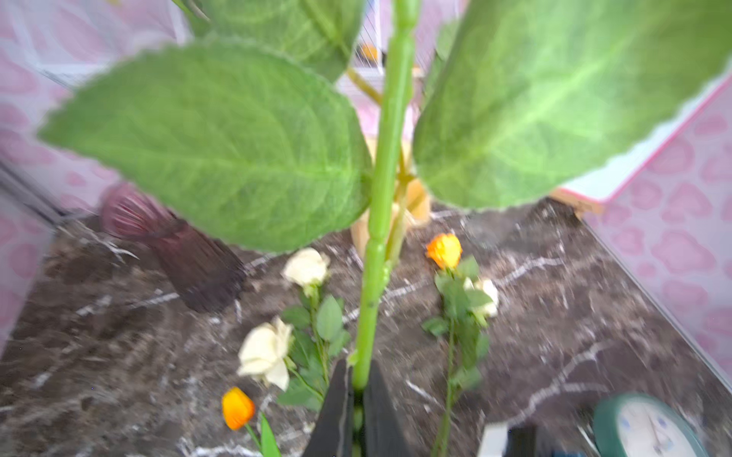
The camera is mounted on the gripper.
### Set the gripper width for the small orange tulip near 237,405: how wide is it? Reply in plain English.
About 4.7 cm.

